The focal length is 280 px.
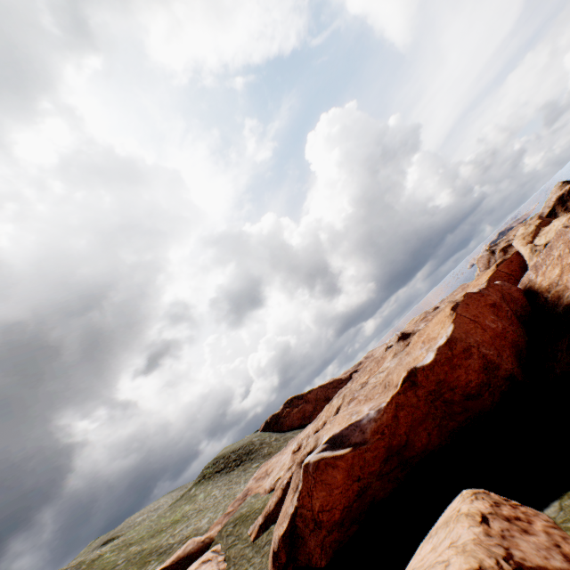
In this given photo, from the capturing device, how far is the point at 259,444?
56938 mm

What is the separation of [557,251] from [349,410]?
32511mm

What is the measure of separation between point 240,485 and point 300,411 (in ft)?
79.0

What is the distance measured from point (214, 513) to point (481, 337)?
37.9 meters

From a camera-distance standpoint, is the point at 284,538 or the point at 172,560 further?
the point at 172,560

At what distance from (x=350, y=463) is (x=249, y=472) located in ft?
114

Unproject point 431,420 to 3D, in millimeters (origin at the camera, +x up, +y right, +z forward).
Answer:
(-11236, 12121, 23578)

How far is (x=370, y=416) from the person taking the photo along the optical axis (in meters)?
22.3

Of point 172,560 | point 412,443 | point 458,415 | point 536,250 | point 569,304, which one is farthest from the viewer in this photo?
point 536,250

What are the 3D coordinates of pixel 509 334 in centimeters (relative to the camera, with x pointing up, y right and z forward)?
(-493, 2241, 2841)

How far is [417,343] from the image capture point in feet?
99.5

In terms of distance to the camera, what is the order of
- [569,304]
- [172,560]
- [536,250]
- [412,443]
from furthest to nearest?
[536,250] → [569,304] → [172,560] → [412,443]

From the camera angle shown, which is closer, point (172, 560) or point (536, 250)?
point (172, 560)

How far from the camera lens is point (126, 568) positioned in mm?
34031

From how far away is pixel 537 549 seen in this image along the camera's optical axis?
1117 centimetres

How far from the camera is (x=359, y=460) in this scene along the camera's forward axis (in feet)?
68.4

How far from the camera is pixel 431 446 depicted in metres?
23.0

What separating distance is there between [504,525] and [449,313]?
18172 mm

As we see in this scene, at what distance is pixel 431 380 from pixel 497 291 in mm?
19751

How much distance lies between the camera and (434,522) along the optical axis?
17.0 meters

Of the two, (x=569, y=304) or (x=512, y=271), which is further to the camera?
(x=512, y=271)

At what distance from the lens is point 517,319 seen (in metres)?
34.3

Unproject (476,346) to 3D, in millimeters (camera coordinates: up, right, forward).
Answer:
(-5409, 16773, 24906)
